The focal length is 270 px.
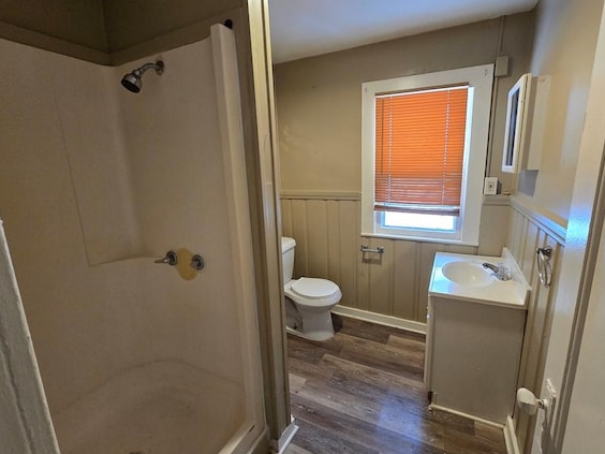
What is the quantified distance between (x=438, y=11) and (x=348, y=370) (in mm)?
2308

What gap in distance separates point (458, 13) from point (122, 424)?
2.91 metres

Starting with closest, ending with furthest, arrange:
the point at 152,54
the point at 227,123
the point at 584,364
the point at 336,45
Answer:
the point at 584,364
the point at 227,123
the point at 152,54
the point at 336,45

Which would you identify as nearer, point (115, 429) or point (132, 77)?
point (132, 77)

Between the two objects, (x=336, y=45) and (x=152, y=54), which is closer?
(x=152, y=54)

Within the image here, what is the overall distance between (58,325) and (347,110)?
7.22ft

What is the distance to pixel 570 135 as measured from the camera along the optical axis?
37.2 inches

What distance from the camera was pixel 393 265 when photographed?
2160 millimetres

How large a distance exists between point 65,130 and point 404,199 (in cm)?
208

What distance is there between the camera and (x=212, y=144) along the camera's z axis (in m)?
1.12

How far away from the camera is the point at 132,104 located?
137 cm

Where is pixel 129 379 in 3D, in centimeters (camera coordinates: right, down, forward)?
(-95, 84, 155)

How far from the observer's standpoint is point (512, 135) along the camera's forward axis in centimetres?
143

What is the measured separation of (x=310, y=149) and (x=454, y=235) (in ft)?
4.42

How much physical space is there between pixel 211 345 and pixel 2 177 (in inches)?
44.7

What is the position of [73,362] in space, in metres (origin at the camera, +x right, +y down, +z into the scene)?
(-1.12, 0.66, 1.39)

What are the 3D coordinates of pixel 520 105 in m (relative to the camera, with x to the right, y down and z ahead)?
(1.09, -0.60, 1.26)

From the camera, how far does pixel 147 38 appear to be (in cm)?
126

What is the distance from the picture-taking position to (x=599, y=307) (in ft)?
1.48

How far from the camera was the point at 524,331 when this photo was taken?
1.24m

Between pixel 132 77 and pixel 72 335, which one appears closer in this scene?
pixel 132 77

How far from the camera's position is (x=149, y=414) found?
1.45 m

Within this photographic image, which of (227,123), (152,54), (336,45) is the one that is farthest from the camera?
(336,45)
